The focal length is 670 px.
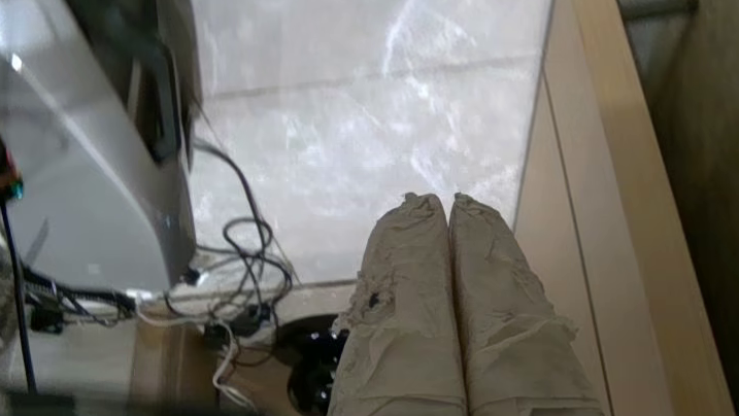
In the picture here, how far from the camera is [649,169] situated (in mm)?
514

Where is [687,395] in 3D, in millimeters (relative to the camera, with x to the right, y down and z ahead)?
(209, 123, 416)

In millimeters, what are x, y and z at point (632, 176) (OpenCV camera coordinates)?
(207, -24, 514)

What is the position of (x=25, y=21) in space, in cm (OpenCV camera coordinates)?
(-24.1, -13.1, 48.1)

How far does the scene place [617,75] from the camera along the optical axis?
57.0 cm

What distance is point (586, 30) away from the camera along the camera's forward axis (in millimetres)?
606

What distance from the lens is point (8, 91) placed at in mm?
512

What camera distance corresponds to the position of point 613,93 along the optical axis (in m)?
0.560

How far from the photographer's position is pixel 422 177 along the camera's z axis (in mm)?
1004

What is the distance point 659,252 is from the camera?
0.475 m

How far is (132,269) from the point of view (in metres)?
0.694

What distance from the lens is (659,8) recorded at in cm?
65.8
